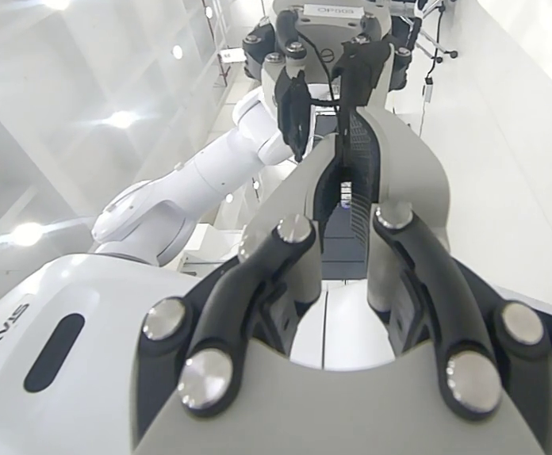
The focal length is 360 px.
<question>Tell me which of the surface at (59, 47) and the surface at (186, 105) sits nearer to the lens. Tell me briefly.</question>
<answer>The surface at (59, 47) is closer.</answer>
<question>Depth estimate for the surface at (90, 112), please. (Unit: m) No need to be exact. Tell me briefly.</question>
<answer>Somewhere near 5.4 meters.</answer>
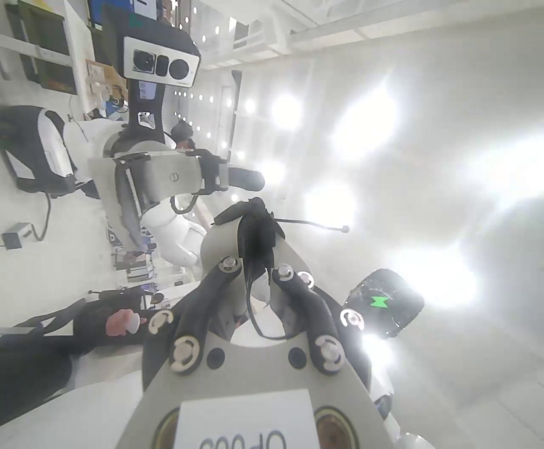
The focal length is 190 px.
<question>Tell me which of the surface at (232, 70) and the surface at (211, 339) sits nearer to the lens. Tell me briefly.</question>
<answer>The surface at (211, 339) is closer.</answer>
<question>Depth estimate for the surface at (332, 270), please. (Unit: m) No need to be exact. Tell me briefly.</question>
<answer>Somewhere near 4.5 meters.</answer>
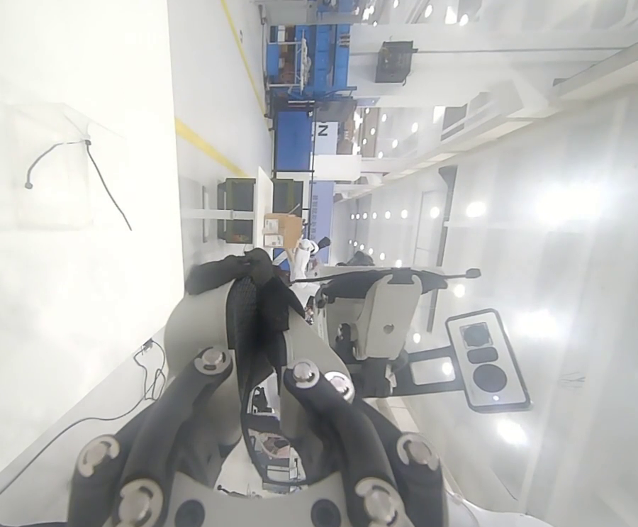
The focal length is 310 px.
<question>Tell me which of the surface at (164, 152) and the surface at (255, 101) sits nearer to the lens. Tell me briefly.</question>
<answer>The surface at (164, 152) is closer.</answer>
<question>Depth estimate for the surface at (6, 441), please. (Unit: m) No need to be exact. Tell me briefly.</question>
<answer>Somewhere near 0.2 meters.</answer>
